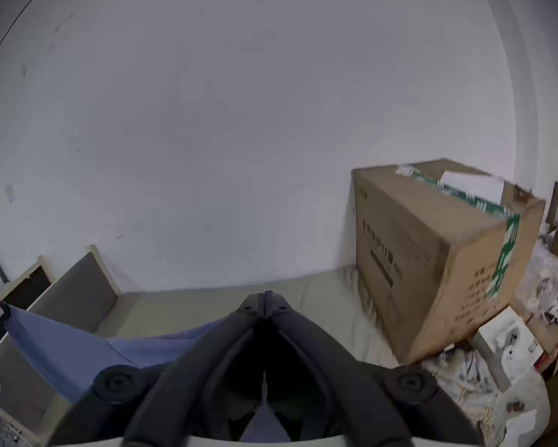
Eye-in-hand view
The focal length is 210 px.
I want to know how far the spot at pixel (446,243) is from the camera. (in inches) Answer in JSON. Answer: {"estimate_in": 13.5}
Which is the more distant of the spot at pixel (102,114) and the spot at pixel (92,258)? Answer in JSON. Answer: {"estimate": "spot at pixel (92,258)"}
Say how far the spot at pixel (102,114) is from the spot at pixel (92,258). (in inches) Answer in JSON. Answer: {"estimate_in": 33.5}
